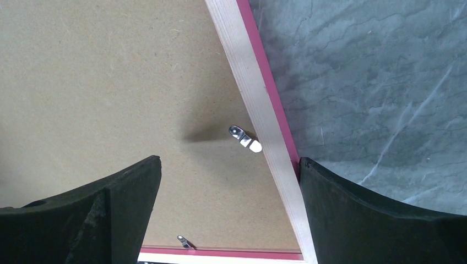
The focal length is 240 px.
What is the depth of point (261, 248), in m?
0.205
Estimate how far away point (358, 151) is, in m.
0.144
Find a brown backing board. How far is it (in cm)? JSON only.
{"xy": [119, 90], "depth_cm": 17.5}
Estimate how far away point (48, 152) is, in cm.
24.3
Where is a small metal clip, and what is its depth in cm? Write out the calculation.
Position in the image: (248, 141)
Edge pixels: (229, 128), (261, 149)
Span in the image = √((261 - 229)² + (149 - 128)²) = 38 px
Real span ≈ 2.5 cm
Distance from the camera = focal length × real span / span in the image = 240 × 2.5 / 38 = 15.8 cm
